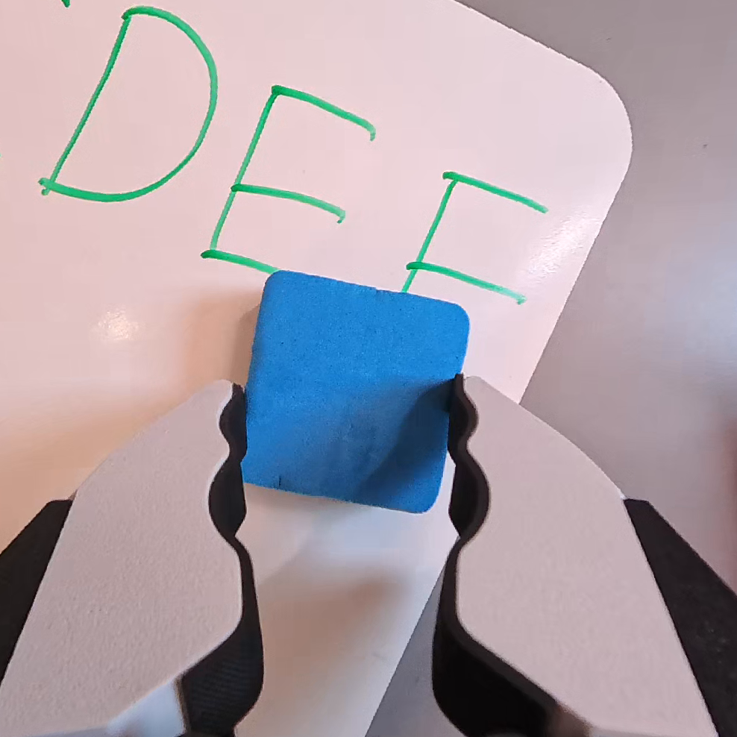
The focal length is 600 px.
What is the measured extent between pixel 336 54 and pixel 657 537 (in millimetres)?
145

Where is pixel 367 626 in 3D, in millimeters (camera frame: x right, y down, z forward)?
(-1, 70, 156)

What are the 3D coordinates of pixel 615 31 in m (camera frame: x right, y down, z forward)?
(0.066, -0.090, 0.175)

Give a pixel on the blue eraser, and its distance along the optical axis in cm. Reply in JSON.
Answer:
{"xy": [350, 391], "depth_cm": 13.8}

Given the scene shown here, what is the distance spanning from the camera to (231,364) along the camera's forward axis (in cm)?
15.9

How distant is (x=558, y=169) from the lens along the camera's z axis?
0.171m

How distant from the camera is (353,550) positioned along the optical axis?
0.518 ft

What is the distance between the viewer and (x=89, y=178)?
0.526 ft

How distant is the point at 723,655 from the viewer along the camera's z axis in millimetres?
68

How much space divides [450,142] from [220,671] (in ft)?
0.477

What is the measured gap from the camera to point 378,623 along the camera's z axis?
157 millimetres

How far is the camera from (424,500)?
14.2cm

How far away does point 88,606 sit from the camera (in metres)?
0.071

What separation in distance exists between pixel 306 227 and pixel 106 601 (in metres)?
0.114
